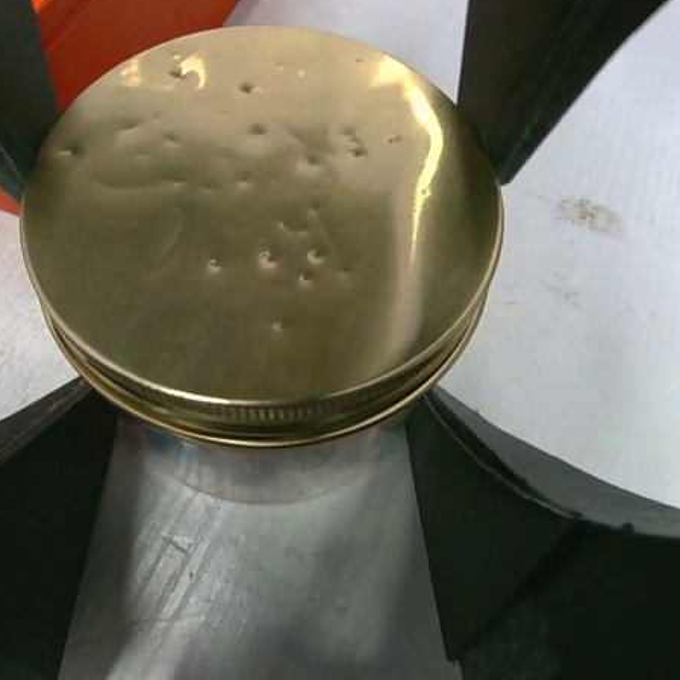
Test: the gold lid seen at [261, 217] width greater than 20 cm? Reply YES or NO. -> NO
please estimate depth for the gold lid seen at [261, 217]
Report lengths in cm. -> 10 cm
